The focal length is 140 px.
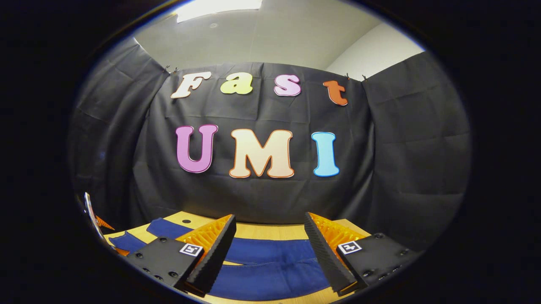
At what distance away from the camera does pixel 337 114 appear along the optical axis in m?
0.750

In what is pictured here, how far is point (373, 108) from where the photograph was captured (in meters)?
0.748

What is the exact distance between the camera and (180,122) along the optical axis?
1.938 feet

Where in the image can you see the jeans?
[271,270]

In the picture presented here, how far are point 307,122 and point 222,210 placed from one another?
715 mm

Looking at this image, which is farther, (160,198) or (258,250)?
(160,198)

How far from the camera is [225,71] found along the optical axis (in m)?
0.668

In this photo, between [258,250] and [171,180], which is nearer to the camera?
[258,250]

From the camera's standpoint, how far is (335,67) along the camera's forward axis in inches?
43.98

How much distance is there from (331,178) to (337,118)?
16.56 inches

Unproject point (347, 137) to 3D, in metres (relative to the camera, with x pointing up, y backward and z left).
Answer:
(0.131, -0.748, -0.481)

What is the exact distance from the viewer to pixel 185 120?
1.955ft

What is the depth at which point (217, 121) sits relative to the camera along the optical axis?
63.2cm

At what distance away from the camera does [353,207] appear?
29.52 inches

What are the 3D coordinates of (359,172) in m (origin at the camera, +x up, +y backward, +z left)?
(-0.126, -0.756, -0.583)

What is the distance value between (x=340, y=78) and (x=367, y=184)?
922 millimetres

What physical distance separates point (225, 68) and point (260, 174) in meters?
0.796

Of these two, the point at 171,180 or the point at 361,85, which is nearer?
the point at 171,180
